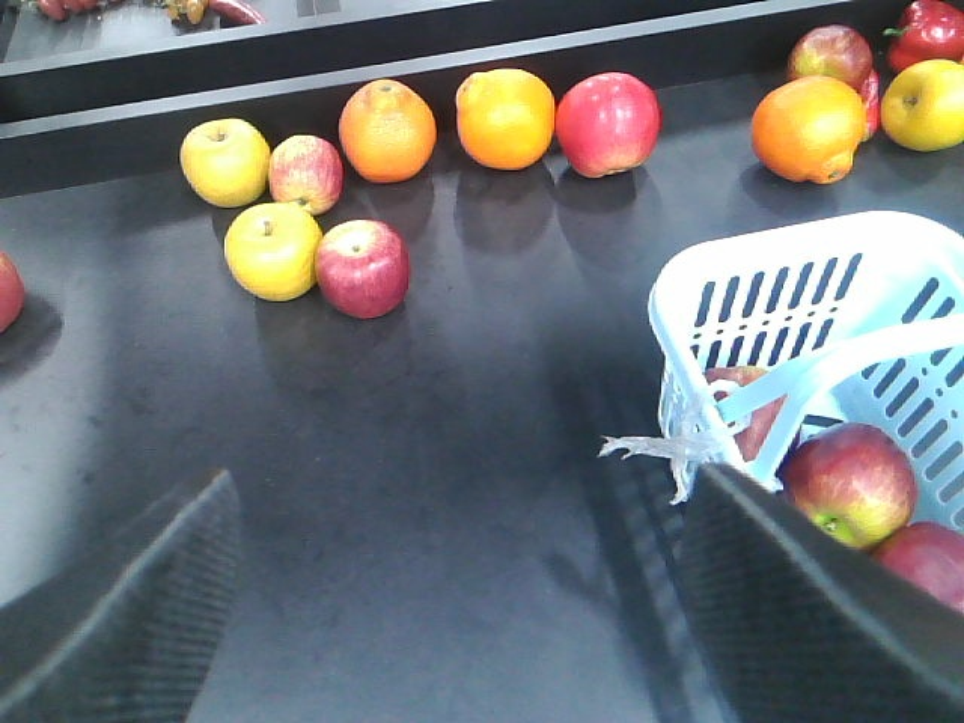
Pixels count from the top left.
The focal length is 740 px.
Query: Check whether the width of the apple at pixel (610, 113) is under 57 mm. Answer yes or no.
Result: no
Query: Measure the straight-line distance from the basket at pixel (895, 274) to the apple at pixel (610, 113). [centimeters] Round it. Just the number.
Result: 27
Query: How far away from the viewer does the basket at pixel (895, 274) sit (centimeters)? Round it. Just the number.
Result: 48
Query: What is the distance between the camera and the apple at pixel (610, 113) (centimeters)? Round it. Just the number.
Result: 65
